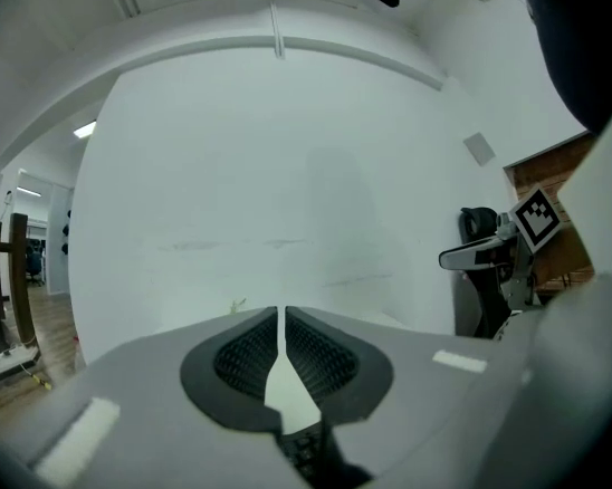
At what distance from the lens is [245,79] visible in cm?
52.6

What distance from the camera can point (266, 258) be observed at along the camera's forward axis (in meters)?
0.53

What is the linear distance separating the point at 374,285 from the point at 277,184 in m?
0.51

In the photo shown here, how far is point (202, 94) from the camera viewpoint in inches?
19.07

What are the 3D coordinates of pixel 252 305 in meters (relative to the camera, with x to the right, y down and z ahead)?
(-0.168, 0.200, 0.516)

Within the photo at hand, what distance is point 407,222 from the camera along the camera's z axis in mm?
658

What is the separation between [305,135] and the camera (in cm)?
57.5

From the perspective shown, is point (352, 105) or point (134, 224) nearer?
point (134, 224)

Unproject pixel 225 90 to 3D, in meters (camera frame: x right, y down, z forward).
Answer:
(-0.339, -0.669, 0.506)

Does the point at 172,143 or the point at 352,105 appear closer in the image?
the point at 172,143

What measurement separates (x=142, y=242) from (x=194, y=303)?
0.29 m

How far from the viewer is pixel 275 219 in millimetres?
544

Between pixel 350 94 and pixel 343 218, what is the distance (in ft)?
2.10

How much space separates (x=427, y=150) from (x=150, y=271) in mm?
1354

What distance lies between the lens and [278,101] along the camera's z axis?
556 mm

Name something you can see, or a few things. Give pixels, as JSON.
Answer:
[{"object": "keyboard", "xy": [306, 458]}]

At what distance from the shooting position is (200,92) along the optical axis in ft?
1.58
